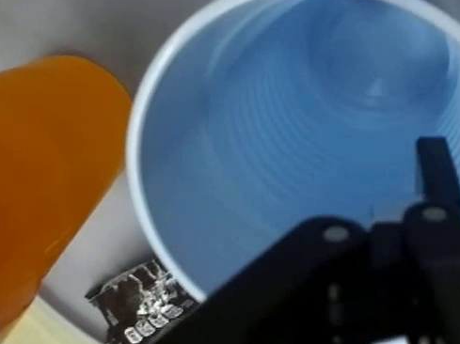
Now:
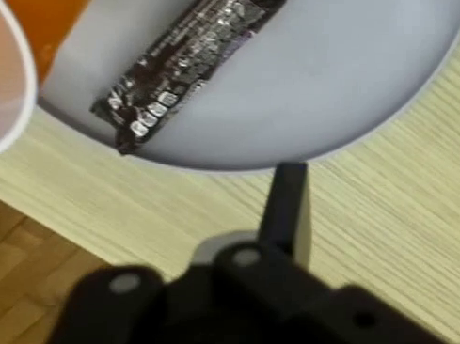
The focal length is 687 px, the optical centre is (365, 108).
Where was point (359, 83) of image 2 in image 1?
hidden
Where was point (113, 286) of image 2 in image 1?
on the gripper
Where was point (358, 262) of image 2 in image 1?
out of view
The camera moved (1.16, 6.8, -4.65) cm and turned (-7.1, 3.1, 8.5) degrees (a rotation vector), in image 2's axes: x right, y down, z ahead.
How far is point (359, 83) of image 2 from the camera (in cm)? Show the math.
In image 1: hidden, so can't triangulate
Depth by eye ~ 36.4 cm
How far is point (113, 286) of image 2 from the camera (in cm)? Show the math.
In image 1: it moves with the camera, so can't triangulate
Depth by eye ~ 10.5 cm
